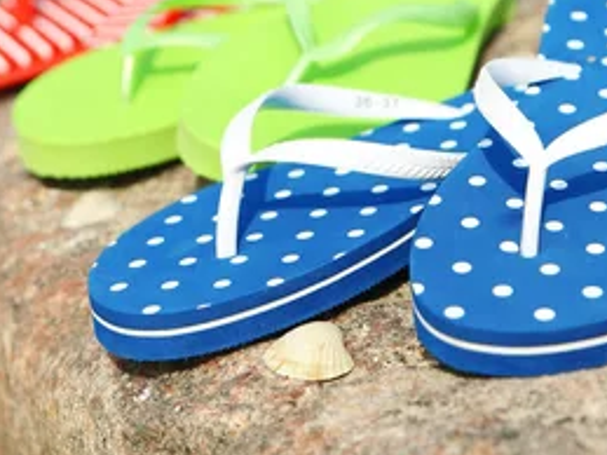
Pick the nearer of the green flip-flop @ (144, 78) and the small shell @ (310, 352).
The small shell
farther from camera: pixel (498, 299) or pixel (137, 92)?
Pixel (137, 92)
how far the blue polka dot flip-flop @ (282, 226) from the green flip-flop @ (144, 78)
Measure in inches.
Approximately 6.2 inches
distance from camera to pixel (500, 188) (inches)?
Approximately 23.6 inches
